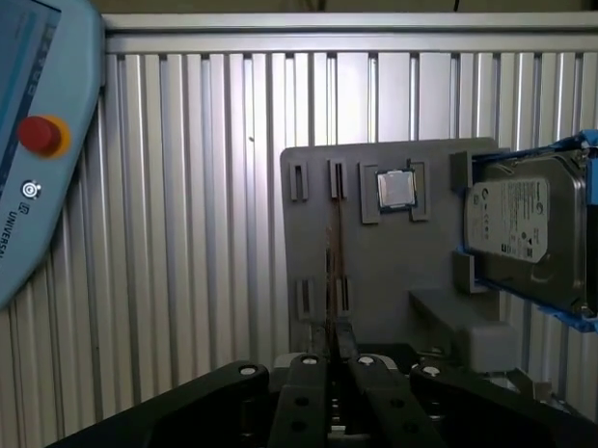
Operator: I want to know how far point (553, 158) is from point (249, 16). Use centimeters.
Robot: They're about 28.3cm apart.
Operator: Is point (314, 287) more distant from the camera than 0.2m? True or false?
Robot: true
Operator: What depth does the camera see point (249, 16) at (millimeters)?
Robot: Somewhere near 356mm.
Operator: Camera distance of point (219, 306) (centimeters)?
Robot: Maybe 37.7cm.
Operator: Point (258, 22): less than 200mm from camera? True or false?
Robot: false
